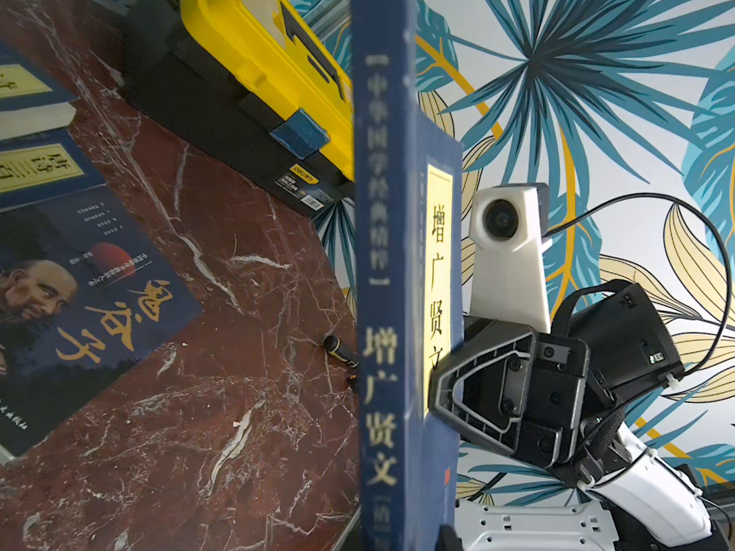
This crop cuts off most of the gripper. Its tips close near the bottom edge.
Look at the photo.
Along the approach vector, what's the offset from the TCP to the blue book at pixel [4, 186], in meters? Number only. 0.268
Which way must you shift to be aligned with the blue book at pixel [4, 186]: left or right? left
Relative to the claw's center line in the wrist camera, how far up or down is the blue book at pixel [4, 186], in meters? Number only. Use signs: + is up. 0.034
